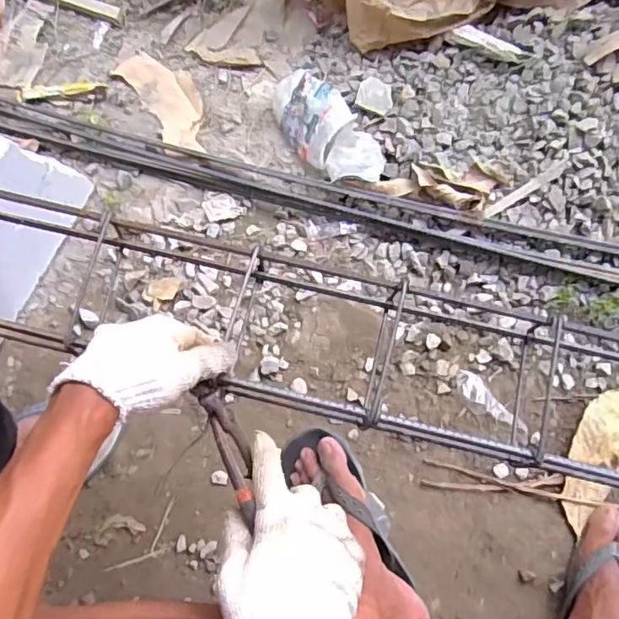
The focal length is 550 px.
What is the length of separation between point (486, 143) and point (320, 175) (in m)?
0.247

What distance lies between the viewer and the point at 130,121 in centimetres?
88.0

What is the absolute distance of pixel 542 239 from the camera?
2.585 ft

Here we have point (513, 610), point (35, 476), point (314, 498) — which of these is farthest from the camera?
point (513, 610)

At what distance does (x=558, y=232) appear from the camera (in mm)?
783

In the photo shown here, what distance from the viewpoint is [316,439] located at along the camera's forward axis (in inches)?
26.92

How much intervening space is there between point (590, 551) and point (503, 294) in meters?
0.345

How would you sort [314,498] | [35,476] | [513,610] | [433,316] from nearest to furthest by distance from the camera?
1. [35,476]
2. [314,498]
3. [513,610]
4. [433,316]

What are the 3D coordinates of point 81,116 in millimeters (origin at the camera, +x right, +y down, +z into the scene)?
(-367, -310, 883)

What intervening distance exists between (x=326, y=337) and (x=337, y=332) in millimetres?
17

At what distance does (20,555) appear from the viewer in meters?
0.317

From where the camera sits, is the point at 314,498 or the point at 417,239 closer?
the point at 314,498

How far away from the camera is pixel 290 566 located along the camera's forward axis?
0.409m

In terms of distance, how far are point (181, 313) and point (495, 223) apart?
1.540 feet

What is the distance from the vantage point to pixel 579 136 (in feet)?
2.484

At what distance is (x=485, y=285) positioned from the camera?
800mm

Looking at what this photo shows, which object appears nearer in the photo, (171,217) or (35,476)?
(35,476)

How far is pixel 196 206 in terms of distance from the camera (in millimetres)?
831

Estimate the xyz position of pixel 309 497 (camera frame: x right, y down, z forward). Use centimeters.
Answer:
(0.0, 16.4, 47.9)

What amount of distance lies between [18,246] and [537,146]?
0.736 metres

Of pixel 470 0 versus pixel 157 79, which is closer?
pixel 470 0

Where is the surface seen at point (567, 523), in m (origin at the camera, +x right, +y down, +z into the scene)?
(0.329, 0.272, 0.700)

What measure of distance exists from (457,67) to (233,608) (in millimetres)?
782
